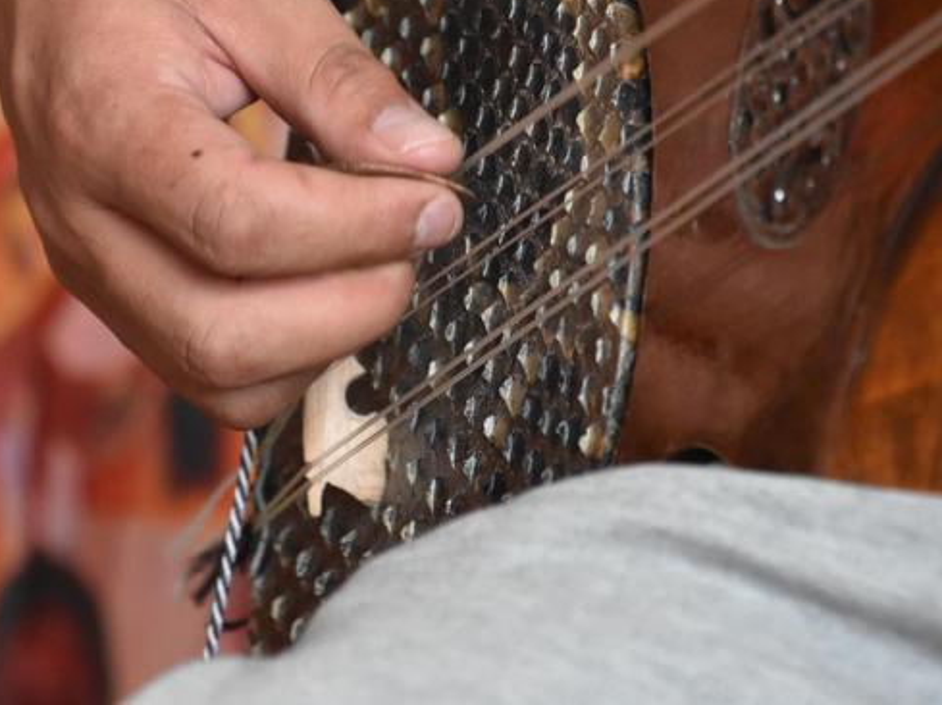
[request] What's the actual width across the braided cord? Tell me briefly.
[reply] About 4 millimetres.
